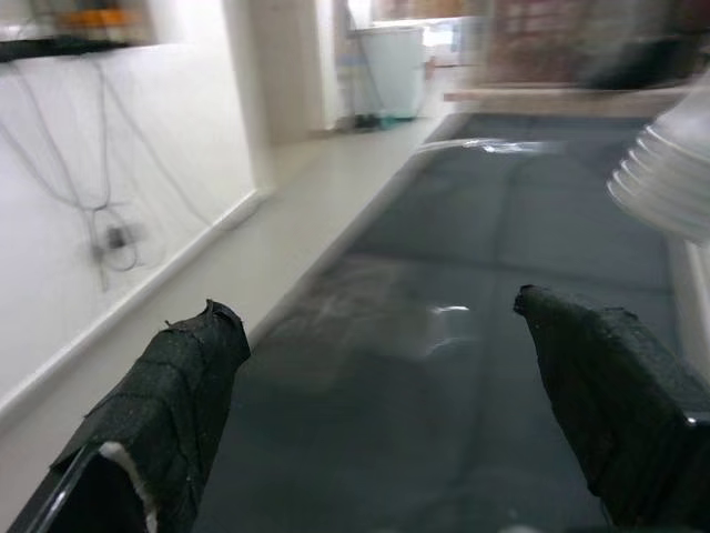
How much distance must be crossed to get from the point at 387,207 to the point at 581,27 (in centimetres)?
78.6

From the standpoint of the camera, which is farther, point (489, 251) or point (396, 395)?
point (489, 251)

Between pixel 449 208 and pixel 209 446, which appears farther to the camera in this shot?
pixel 449 208

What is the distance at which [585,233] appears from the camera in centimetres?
39.8

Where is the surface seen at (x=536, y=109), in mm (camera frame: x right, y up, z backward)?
(401, 358, -1026)

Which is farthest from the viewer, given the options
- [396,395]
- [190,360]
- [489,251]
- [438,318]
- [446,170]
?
[446,170]

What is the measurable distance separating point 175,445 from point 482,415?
19.2 centimetres

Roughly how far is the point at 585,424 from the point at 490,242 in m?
0.327

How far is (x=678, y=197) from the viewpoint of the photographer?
0.164m

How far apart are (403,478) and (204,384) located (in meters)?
0.151

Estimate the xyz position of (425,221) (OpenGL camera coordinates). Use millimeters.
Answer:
(63, 43, -436)

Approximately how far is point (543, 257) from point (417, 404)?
0.632 ft

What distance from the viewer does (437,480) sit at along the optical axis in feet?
0.660

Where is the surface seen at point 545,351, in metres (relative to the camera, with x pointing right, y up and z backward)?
(0.039, -0.018, -0.095)

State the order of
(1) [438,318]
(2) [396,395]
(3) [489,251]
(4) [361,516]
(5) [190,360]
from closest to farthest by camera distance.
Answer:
(5) [190,360] < (4) [361,516] < (2) [396,395] < (1) [438,318] < (3) [489,251]

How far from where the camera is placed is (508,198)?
1.565ft

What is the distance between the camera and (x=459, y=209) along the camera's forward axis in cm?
45.8

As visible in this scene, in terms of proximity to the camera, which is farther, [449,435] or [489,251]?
[489,251]

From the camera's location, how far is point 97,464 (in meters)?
0.057

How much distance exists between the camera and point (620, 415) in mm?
70

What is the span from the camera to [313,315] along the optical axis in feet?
1.019

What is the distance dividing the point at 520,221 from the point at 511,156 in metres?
0.203

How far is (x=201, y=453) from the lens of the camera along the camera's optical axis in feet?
0.254
